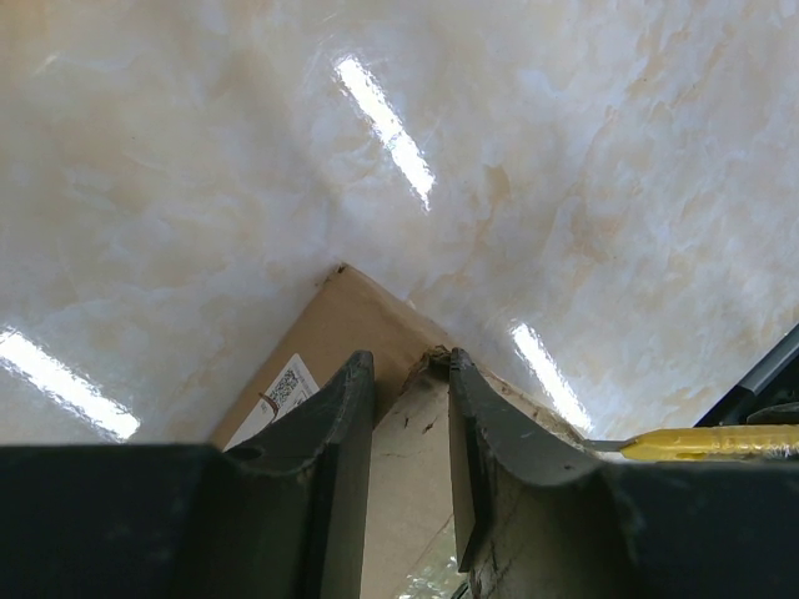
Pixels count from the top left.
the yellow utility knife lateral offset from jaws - Right by 118 millimetres.
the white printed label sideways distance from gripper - Left by 46 millimetres.
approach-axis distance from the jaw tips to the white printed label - 18 millimetres.
